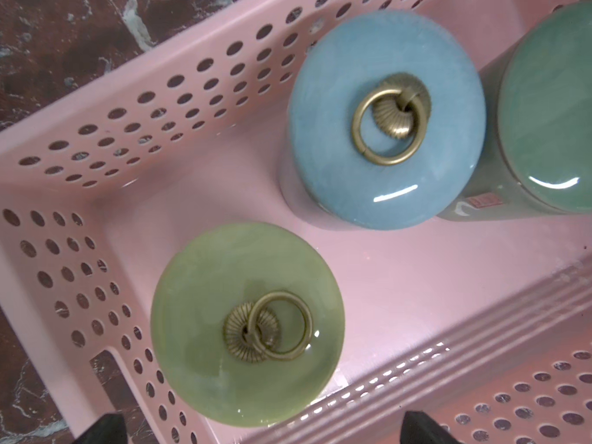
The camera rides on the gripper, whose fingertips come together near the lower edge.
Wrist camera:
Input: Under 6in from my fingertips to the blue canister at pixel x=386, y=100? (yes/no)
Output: Yes.
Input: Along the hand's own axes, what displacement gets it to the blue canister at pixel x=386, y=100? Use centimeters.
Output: You'd move 4.4cm to the right, 8.8cm up and 5.4cm forward.
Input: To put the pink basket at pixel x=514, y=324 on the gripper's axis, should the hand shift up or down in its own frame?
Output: For pointing at the pink basket at pixel x=514, y=324, the required vertical shift in gripper coordinates is down.
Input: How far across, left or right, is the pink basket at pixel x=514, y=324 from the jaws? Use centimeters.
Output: It comes to 18.3cm to the right.
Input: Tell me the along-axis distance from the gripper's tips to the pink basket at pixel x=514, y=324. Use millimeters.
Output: Something like 107mm.
